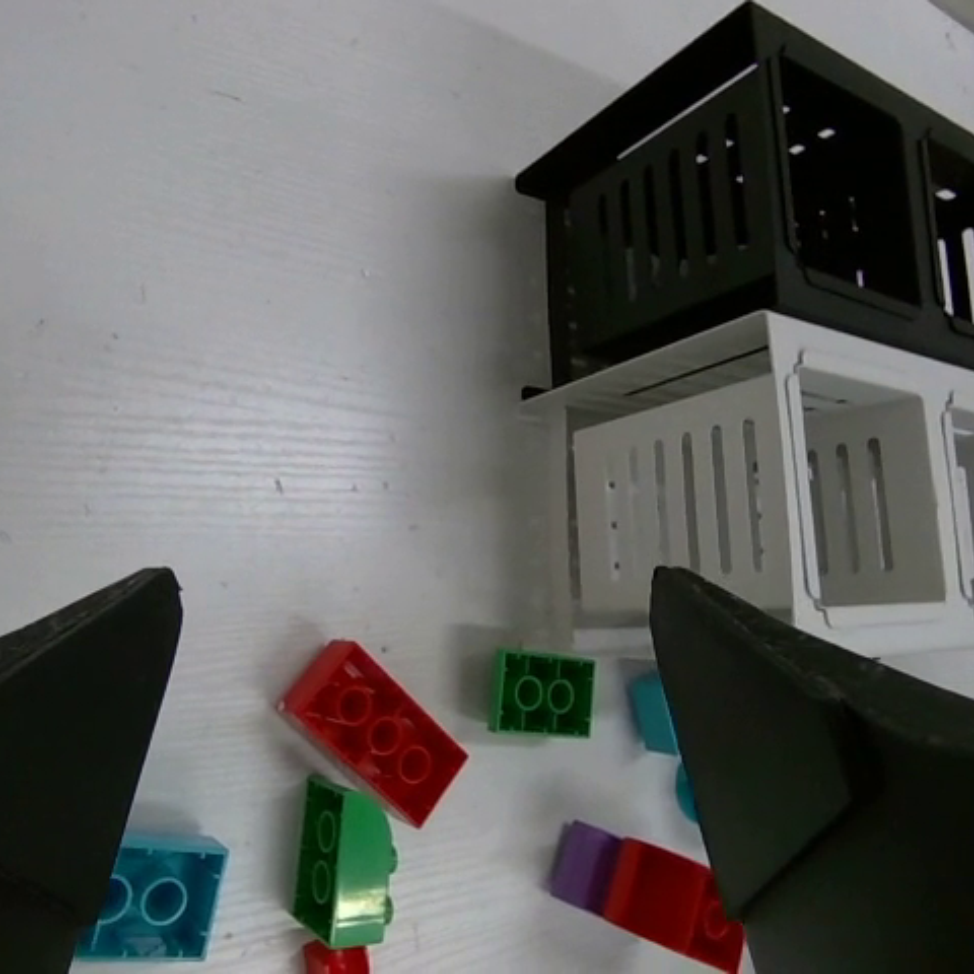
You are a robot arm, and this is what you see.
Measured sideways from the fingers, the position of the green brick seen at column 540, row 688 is 1.8 in to the right.
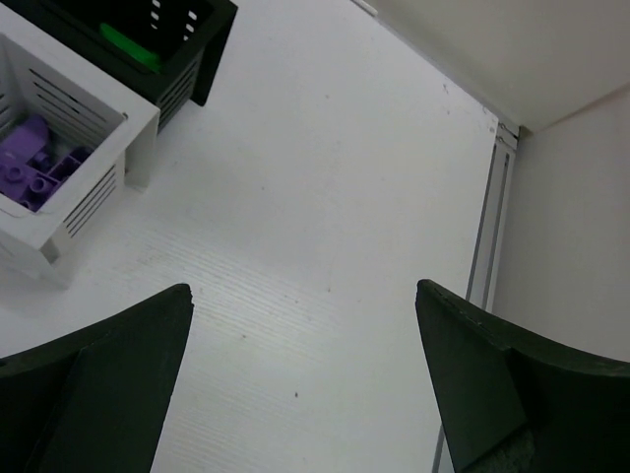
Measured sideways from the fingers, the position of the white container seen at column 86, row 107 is 5.3 in to the left.
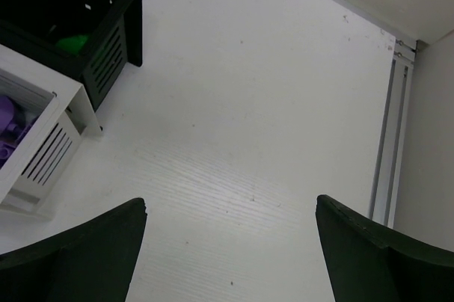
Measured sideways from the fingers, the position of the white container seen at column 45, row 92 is 5.6 in to the left.
